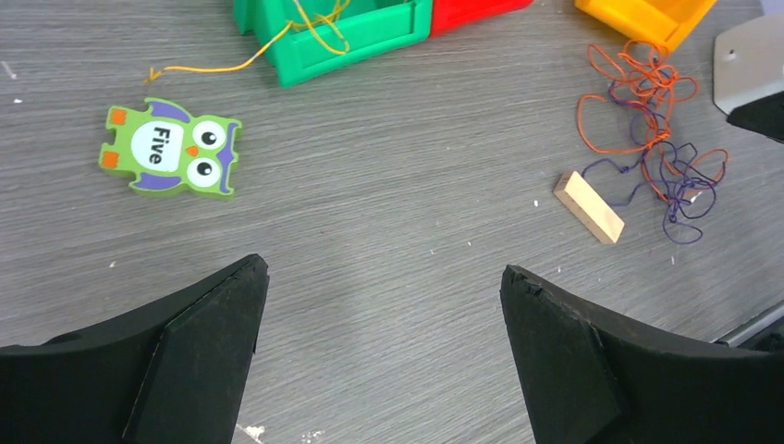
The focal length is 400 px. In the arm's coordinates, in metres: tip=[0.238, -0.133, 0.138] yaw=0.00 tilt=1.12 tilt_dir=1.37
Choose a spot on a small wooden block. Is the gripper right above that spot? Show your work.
Small wooden block: at (575, 193)
Spot straight below the gripper: (312, 287)
Offset right in the picture ≈ 0.227 m
Offset up in the picture ≈ 0.085 m
Picture right, in the arm's axes = (cos(yaw), sin(yaw)) = (cos(0.00), sin(0.00)) = (1.000, 0.000)
Picture up, in the arm's axes = (-sin(yaw), cos(yaw)) = (0.000, 1.000)
Move = offset right × picture right + offset up × picture up = 0.227 × (1.000, 0.000) + 0.085 × (0.000, 1.000) = (0.227, 0.085) m
Goal = tip + move = (0.238, -0.133) + (0.227, 0.085) = (0.465, -0.048) m
Distance to move = √(0.227² + 0.085²) = 0.242 m
Lined up (within 0.02 m)? 0.242 ≥ 0.02, so no
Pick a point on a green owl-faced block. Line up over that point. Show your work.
Green owl-faced block: at (172, 148)
Spot straight below the gripper: (312, 287)
Offset right in the picture ≈ -0.088 m
Offset up in the picture ≈ 0.075 m
Picture right, in the arm's axes = (cos(yaw), sin(yaw)) = (cos(0.00), sin(0.00)) = (1.000, 0.000)
Picture up, in the arm's axes = (-sin(yaw), cos(yaw)) = (0.000, 1.000)
Move = offset right × picture right + offset up × picture up = -0.088 × (1.000, 0.000) + 0.075 × (0.000, 1.000) = (-0.088, 0.075) m
Goal = tip + move = (0.238, -0.133) + (-0.088, 0.075) = (0.150, -0.058) m
Distance to move = √((-0.088)² + 0.075²) = 0.116 m
Lined up before moving (within 0.02 m)? 0.116 ≥ 0.02, so no
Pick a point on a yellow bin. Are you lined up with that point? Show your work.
Yellow bin: at (655, 20)
Spot straight below the gripper: (312, 287)
Offset right in the picture ≈ 0.320 m
Offset up in the picture ≈ 0.265 m
Picture right, in the arm's axes = (cos(yaw), sin(yaw)) = (cos(0.00), sin(0.00)) = (1.000, 0.000)
Picture up, in the arm's axes = (-sin(yaw), cos(yaw)) = (0.000, 1.000)
Move = offset right × picture right + offset up × picture up = 0.320 × (1.000, 0.000) + 0.265 × (0.000, 1.000) = (0.320, 0.265) m
Goal = tip + move = (0.238, -0.133) + (0.320, 0.265) = (0.558, 0.132) m
Distance to move = √(0.320² + 0.265²) = 0.415 m
Lined up (within 0.02 m)? 0.415 ≥ 0.02, so no
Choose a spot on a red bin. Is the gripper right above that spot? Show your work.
Red bin: at (447, 22)
Spot straight below the gripper: (312, 287)
Offset right in the picture ≈ 0.084 m
Offset up in the picture ≈ 0.195 m
Picture right, in the arm's axes = (cos(yaw), sin(yaw)) = (cos(0.00), sin(0.00)) = (1.000, 0.000)
Picture up, in the arm's axes = (-sin(yaw), cos(yaw)) = (0.000, 1.000)
Move = offset right × picture right + offset up × picture up = 0.084 × (1.000, 0.000) + 0.195 × (0.000, 1.000) = (0.084, 0.195) m
Goal = tip + move = (0.238, -0.133) + (0.084, 0.195) = (0.322, 0.062) m
Distance to move = √(0.084² + 0.195²) = 0.212 m
Lined up (within 0.02 m)? 0.212 ≥ 0.02, so no
